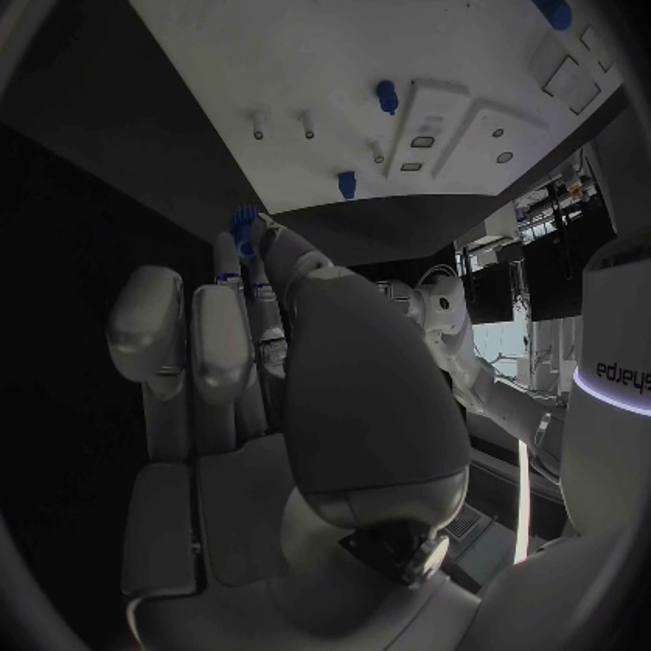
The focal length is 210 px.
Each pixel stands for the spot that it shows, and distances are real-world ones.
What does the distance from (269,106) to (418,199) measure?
0.258 meters

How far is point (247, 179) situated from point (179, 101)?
108mm

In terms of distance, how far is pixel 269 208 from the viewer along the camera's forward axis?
26.6 cm

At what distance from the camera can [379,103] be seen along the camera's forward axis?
11.7 centimetres

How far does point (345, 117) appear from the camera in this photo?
141 millimetres

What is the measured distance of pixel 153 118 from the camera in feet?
0.298

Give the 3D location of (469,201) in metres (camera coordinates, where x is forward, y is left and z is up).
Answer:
(0.293, -0.258, 0.167)

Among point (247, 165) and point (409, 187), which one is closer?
point (247, 165)

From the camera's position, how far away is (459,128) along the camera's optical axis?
14.3 centimetres

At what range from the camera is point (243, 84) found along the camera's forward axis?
95mm

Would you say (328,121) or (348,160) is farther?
(348,160)

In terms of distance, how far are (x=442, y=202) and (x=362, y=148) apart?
20.5 centimetres

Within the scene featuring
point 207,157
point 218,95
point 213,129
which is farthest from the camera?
point 207,157

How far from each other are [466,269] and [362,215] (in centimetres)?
154.0

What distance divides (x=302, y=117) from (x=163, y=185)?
167 mm

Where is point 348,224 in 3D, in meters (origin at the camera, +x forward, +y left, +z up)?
(0.365, -0.045, 0.148)

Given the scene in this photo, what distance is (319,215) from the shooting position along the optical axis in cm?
31.6

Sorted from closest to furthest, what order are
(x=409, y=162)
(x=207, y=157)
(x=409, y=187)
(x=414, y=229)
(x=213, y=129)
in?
(x=213, y=129), (x=207, y=157), (x=409, y=162), (x=409, y=187), (x=414, y=229)

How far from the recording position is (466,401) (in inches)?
20.17

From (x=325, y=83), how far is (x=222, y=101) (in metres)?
0.076

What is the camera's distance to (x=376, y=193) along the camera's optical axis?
0.267m

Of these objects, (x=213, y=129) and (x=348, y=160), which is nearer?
(x=213, y=129)

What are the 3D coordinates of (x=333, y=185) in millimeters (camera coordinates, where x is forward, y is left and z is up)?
(239, -12, 140)
